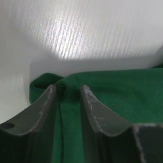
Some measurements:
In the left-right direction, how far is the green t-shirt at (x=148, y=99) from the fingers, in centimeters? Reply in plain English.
Centering the tool tip on the green t-shirt at (x=148, y=99) calls for a sideways translation of 7.6cm right.
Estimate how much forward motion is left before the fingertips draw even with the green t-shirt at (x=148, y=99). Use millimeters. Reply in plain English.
Along the gripper's pointing direction, the green t-shirt at (x=148, y=99) lies ahead of the fingertips by 7mm.
